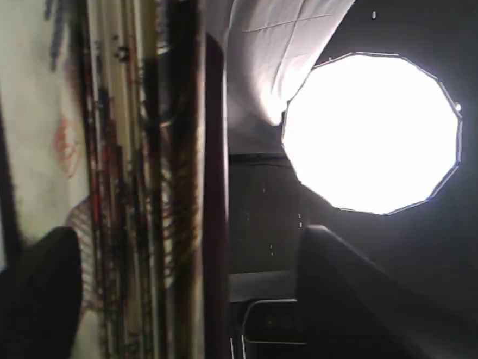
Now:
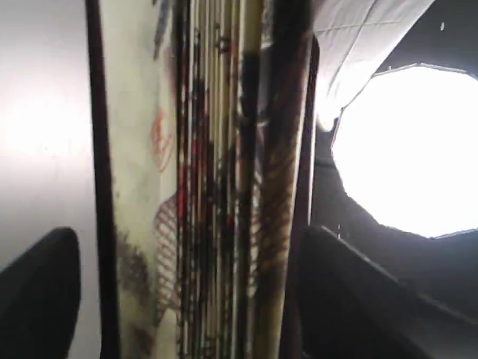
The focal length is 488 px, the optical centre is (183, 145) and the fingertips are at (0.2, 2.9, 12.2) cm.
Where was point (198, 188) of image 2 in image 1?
[110, 190]
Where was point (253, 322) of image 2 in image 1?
[173, 311]
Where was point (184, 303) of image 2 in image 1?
[106, 304]
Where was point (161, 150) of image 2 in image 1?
[67, 157]
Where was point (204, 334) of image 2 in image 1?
[127, 331]
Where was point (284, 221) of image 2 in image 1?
[194, 211]
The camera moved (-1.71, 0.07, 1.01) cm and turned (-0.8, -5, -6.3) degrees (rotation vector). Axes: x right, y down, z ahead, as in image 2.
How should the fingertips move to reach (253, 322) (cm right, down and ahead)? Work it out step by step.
In image 1: (173, 311)
Lens distortion: small
Corrected for the turn = (173, 311) rotated by (0.8, 5, 6.3) degrees = (198, 304)
Parallax in x = 198 - 253 = -55 px
Pixels from centre = 198 - 183 = 15 px
Depth = (focal length · move right - pixels from centre · move ahead) / parallax = (488 · (-1.71) - 15 · 1.01) / (-55) = (-834.48 - 15.15) / (-55) = -849.63 / (-55) = 15.4 cm
Right of the camera = (x - centre x) · depth / focal length = (253 - 183) · 15.4 / 488 = 2.2 cm
Down from the camera = (y - centre y) · depth / focal length = (322 - 145) · 15.4 / 488 = 5.6 cm
From the fingertips = (right, down, depth) - fingertips = (2.2, 5.6, 15.4) - (0.2, 2.9, 12.2) = (2.0, 2.7, 3.2) cm
If I closed now, would that point be between the fingertips? no
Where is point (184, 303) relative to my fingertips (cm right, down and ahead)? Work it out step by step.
In image 1: (106, 304)
Lens distortion: small
Corrected for the turn = (106, 304) rotated by (0.8, 5, 6.3) degrees = (133, 288)
Parallax in x = 133 - 184 = -51 px
Pixels from centre = 133 - 183 = -50 px
Depth = (focal length · move right - pixels from centre · move ahead) / parallax = (488 · (-1.71) - (-50) · 1.01) / (-51) = (-834.48 - (-50.5)) / (-51) = -783.98 / (-51) = 15.4 cm
Right of the camera = (x - centre x) · depth / focal length = (184 - 183) · 15.4 / 488 = 0.0 cm
Down from the camera = (y - centre y) · depth / focal length = (303 - 145) · 15.4 / 488 = 5.0 cm
From the fingertips = (right, down, depth) - fingertips = (0.0, 5.0, 15.4) - (0.2, 2.9, 12.2) = (-0.2, 2.1, 3.2) cm
If I closed now, would that point be between the fingertips? no
